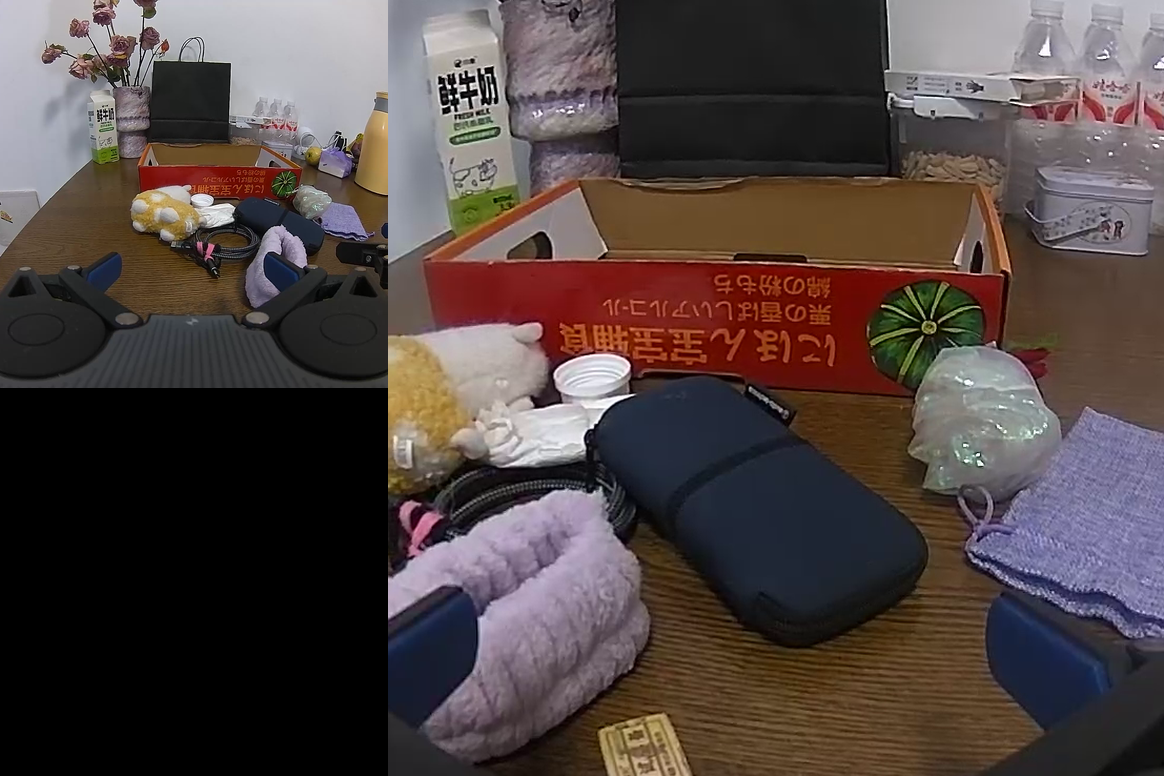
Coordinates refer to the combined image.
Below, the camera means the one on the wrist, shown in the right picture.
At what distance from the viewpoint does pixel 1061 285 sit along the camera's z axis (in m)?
0.569

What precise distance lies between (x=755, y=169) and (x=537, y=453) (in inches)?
17.73

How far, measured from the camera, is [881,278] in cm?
37.4

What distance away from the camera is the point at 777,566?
248 millimetres

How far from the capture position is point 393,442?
0.297 metres

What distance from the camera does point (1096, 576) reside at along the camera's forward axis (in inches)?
10.08

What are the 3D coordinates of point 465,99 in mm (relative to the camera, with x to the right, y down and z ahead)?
(-294, -279, 671)

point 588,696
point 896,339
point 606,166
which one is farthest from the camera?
point 606,166

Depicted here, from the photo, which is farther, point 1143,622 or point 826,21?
point 826,21

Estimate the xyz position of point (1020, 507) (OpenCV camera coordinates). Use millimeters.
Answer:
(98, 47, 301)

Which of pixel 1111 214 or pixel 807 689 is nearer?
pixel 807 689

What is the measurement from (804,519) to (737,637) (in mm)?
46

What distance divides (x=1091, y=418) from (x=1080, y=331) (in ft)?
0.452

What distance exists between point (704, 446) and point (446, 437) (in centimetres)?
11.3

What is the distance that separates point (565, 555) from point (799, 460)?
103 millimetres

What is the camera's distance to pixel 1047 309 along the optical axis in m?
0.524

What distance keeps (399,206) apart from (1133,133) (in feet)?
2.831

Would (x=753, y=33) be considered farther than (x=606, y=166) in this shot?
No

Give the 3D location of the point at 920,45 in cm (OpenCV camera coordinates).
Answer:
(14.7, -34.3, 72.4)

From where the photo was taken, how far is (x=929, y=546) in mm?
293

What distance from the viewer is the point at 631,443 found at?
0.991 ft

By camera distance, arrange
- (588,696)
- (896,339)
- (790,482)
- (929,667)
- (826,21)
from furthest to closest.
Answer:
(826,21) → (896,339) → (790,482) → (929,667) → (588,696)

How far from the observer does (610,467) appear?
30.7cm
